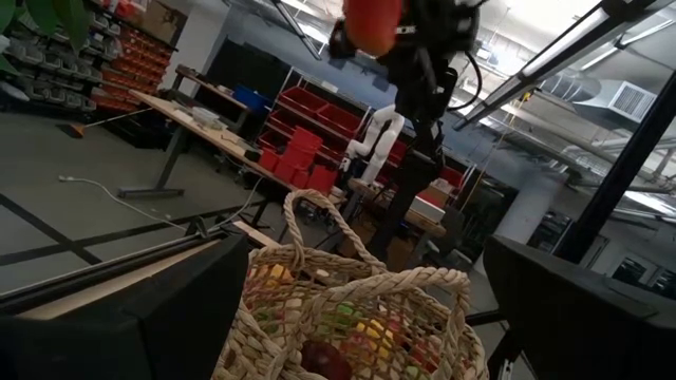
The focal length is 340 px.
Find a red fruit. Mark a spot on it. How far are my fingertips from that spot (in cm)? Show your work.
Where the fingertips would meet: at (372, 253), depth: about 11.0 cm
Red fruit: at (372, 15), depth: about 38.2 cm
Ahead = object depth - fingertip depth = 38.2 - 11.0 = 27.2 cm
Right of the fingertips: about 2.5 cm
Down from the fingertips: about -22.0 cm
Total distance = sqrt(ahead^2 + right^2 + down^2) = sqrt(27.2^2 + 2.5^2 + (-22.0)^2) = 35.1 cm
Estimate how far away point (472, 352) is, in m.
0.328
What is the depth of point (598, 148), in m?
3.790
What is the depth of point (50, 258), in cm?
171.8
